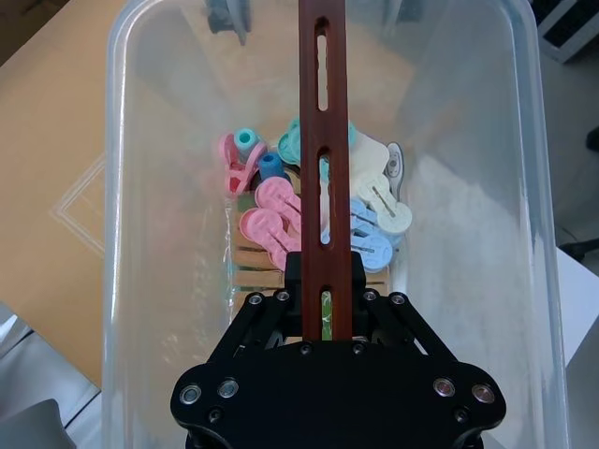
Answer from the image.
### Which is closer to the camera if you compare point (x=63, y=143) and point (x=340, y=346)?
Point (x=340, y=346).

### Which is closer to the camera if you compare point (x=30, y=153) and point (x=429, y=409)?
Point (x=429, y=409).

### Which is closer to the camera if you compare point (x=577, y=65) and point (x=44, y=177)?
Point (x=44, y=177).

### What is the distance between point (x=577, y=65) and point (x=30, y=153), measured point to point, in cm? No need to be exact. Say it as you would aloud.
One hundred fifty-one centimetres.

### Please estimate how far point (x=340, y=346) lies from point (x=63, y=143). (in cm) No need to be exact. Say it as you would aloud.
Fifty-eight centimetres.

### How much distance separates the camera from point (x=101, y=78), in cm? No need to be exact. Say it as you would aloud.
Fifty-six centimetres.

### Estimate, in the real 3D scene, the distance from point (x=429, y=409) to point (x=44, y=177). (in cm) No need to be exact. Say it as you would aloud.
Sixty-one centimetres.

